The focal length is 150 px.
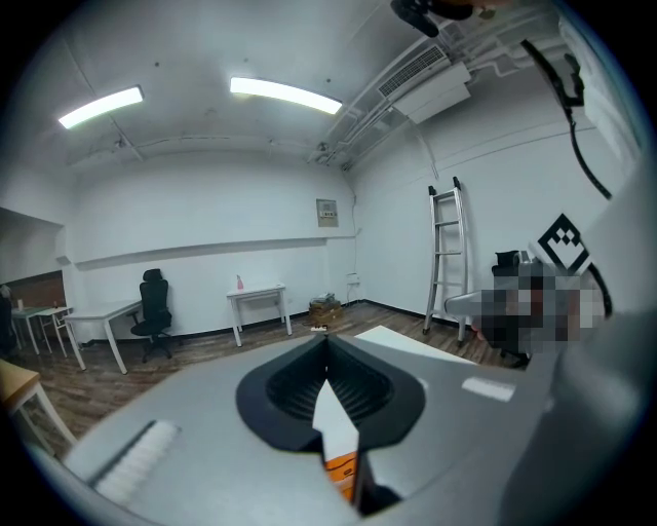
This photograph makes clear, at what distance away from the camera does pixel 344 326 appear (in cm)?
212.3

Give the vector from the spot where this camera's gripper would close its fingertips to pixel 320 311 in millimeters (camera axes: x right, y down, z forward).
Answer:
(-74, 707, 2203)

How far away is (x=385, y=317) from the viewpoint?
2.182 m

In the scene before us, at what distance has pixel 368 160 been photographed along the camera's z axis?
7.972 feet

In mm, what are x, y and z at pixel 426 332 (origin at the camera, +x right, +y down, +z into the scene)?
(1190, 821, 1534)

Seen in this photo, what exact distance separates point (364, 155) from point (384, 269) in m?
2.066

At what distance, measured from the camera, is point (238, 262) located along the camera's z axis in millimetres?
2107

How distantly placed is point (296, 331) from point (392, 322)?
137.7 cm

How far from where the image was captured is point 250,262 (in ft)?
7.180

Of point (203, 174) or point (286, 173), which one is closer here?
point (203, 174)

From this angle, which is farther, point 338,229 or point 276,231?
point 338,229

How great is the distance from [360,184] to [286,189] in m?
1.376

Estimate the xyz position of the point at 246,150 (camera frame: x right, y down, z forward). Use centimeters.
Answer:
(-124.7, -179.1, 199.5)

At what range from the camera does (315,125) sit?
73.07 inches

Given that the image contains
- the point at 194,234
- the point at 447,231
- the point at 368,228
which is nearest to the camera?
the point at 447,231

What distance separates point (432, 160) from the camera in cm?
151.8

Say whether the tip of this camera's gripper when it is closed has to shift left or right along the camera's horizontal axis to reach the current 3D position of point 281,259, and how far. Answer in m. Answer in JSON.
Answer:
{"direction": "left", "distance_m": 0.697}

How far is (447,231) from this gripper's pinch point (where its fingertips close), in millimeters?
2056

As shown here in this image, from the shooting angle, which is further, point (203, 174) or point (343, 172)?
point (343, 172)

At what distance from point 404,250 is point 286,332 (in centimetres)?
205.9

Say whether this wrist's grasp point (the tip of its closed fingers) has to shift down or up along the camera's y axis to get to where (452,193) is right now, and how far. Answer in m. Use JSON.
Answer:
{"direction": "up", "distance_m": 0.814}

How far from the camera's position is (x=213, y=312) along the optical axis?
6.310ft

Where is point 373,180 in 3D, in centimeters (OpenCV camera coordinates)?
(83.1, -142.4, 242.5)

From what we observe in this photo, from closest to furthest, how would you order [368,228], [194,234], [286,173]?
[194,234] < [286,173] < [368,228]

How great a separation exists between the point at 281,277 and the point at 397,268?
181.3cm

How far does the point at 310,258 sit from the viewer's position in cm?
263.1

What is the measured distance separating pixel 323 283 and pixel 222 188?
2.243 m
